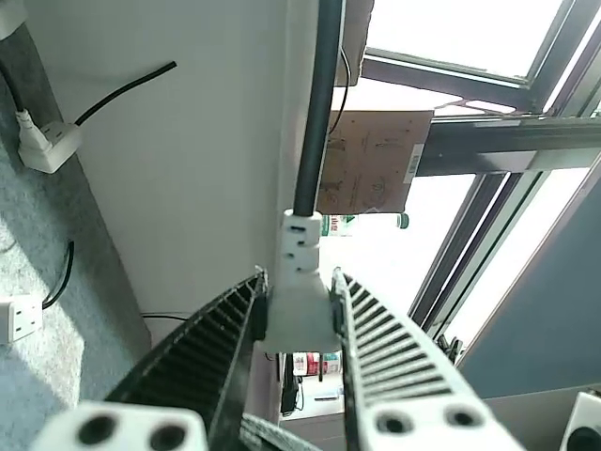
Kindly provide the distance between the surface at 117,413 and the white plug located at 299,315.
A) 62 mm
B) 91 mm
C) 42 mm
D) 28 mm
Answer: A)
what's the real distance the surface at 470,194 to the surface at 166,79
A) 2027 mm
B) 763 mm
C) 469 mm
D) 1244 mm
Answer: B)
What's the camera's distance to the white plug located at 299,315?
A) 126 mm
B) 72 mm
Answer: A)
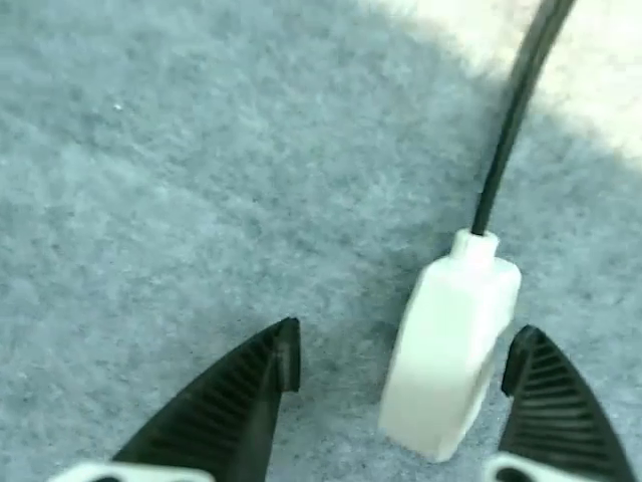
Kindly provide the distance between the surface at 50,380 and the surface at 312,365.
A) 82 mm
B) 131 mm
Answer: A)
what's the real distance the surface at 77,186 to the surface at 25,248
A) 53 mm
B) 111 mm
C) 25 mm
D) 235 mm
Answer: C)
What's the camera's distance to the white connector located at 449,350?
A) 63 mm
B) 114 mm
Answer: B)
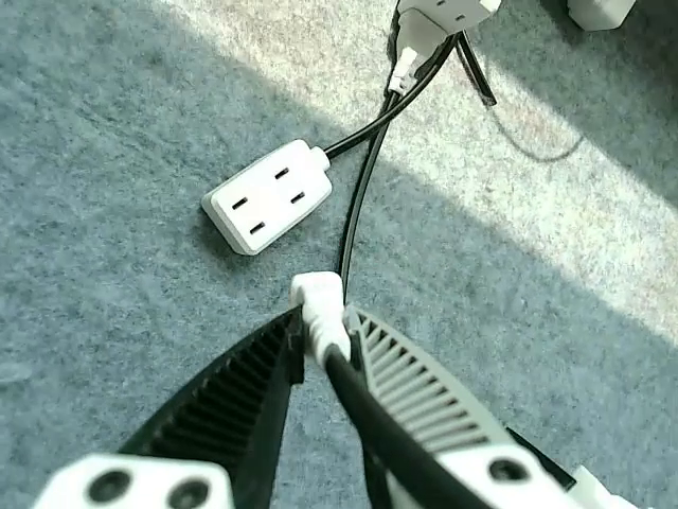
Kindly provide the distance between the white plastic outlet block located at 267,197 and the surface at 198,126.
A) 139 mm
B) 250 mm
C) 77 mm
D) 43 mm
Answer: D)
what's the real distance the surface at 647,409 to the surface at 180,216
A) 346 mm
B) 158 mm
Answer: A)
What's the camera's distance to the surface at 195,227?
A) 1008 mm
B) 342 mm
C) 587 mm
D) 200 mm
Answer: D)
